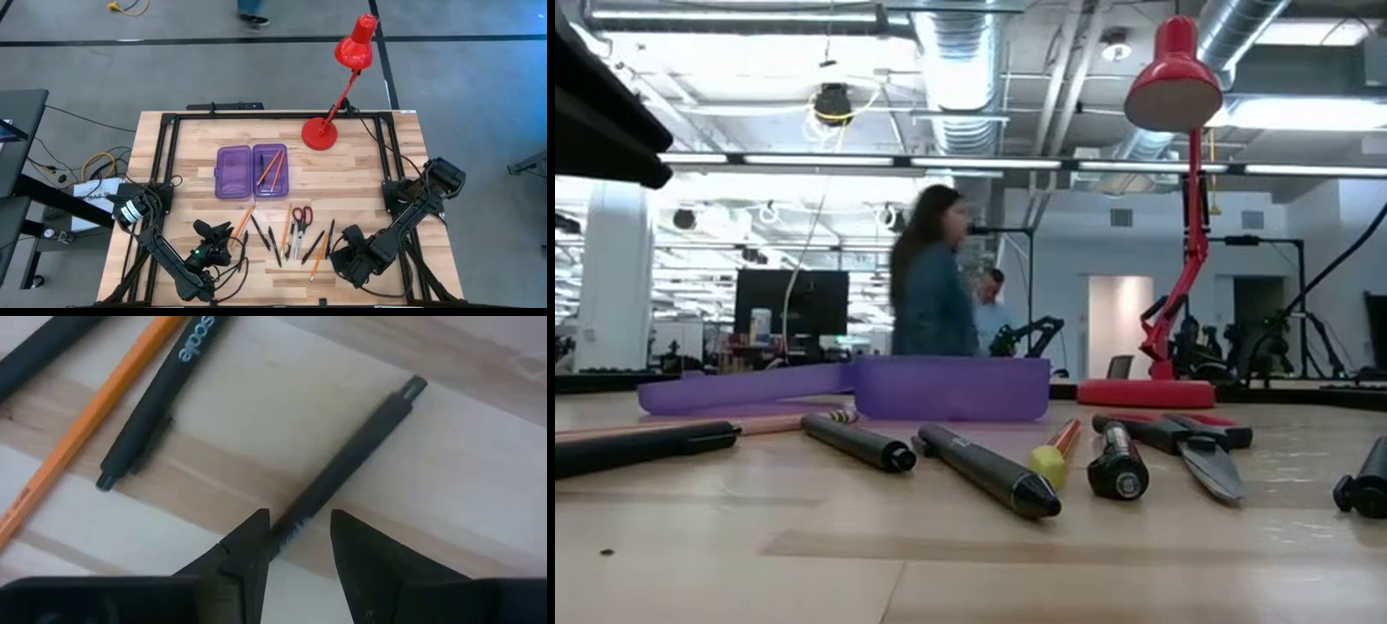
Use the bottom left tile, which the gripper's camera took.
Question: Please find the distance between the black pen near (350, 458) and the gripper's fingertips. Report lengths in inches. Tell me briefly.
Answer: Around 1.2 inches, I'd say.

